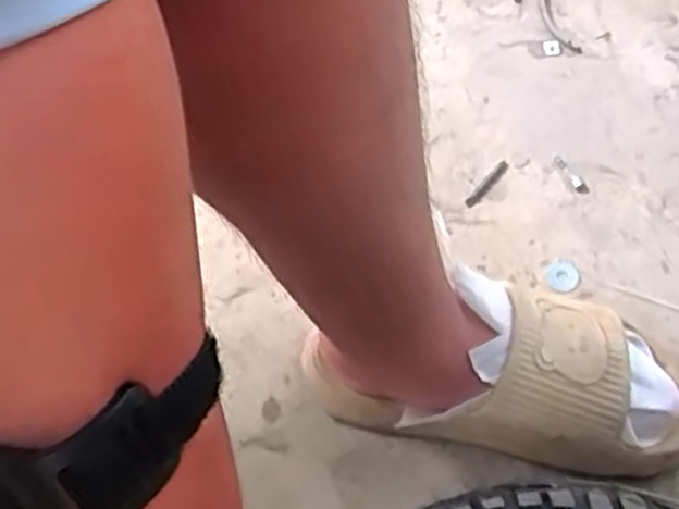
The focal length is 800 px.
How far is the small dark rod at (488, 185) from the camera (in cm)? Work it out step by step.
Edge pixels: (506, 160), (465, 206)
Physical size ≈ 5.8 cm
Size in pixels = √((506 − 465)² + (206 − 160)²) = 62 px
Depth = focal length × physical size / size in pixels = 800 × 5.8 / 62 = 74.8 cm
